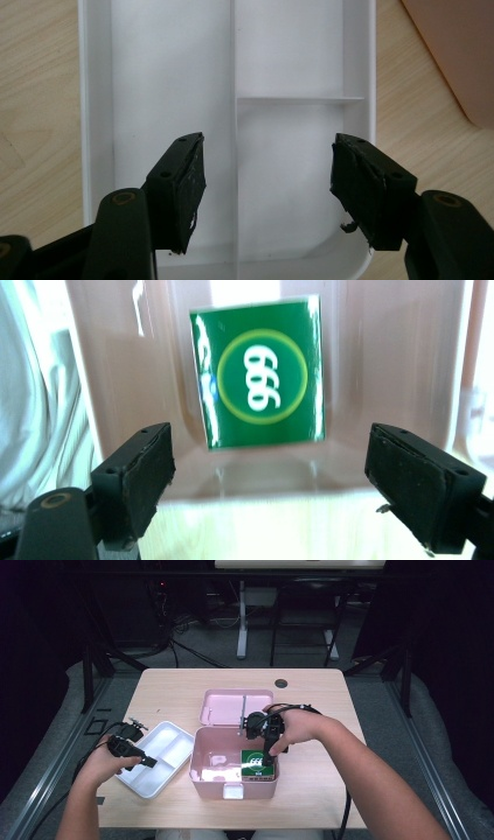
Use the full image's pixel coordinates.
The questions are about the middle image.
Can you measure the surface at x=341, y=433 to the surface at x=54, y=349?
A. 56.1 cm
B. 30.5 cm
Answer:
B. 30.5 cm
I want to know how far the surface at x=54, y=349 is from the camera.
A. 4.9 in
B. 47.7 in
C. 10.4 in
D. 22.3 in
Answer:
C. 10.4 in
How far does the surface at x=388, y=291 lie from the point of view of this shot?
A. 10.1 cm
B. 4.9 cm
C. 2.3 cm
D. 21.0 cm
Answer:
D. 21.0 cm
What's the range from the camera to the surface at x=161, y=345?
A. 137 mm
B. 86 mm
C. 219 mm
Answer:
C. 219 mm
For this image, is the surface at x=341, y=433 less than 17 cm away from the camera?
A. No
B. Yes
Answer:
A. No
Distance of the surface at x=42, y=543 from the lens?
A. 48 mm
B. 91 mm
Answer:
A. 48 mm
